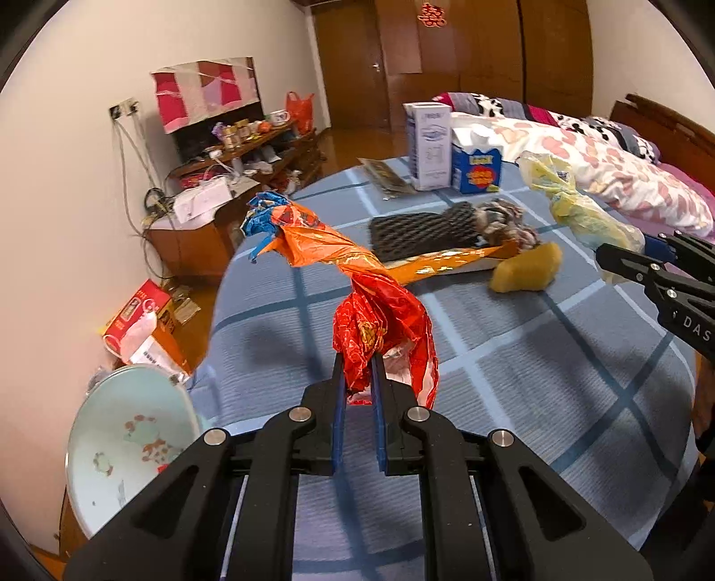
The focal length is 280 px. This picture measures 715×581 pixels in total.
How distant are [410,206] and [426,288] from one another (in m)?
0.157

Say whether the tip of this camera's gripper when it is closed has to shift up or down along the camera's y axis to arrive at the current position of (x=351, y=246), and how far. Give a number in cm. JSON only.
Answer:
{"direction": "up", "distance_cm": 5.9}

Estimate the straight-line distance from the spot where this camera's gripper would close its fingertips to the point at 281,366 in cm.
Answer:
8.4

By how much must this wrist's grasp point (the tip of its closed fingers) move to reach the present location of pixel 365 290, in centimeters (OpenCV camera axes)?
(0.4, -3.7, 0.2)

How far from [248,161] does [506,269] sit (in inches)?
57.22

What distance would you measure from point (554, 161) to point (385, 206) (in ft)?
0.740

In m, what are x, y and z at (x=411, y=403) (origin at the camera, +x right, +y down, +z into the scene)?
(0.018, 0.037, 0.086)

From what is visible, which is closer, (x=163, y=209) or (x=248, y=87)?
(x=163, y=209)

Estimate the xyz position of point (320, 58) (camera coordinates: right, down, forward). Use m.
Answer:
(-0.528, -3.305, 2.780)

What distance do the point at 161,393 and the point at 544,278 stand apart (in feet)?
1.336

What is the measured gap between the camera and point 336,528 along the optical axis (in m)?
0.109

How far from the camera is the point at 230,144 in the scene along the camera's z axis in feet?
3.603

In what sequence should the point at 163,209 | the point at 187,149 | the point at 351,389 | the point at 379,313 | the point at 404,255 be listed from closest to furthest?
the point at 351,389, the point at 379,313, the point at 404,255, the point at 163,209, the point at 187,149

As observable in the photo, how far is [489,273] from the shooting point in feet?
0.798

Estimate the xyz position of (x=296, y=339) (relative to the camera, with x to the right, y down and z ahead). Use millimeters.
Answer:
(-48, 35, 210)

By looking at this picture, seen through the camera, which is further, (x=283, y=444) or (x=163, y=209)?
(x=163, y=209)

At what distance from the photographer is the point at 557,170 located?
6.94 inches

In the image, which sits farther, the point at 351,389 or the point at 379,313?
the point at 379,313

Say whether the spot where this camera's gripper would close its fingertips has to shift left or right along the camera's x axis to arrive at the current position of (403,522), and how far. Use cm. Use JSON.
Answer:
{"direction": "right", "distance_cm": 2.4}

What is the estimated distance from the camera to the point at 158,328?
0.790 metres

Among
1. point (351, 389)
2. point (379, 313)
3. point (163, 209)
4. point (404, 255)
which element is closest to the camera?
point (351, 389)

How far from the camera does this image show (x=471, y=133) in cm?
31.1

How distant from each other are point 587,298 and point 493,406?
0.160 meters

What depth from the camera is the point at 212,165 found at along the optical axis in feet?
3.582

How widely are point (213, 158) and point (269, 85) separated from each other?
1616 millimetres

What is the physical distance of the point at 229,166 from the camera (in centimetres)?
112.5

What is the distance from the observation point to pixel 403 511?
11.2 cm
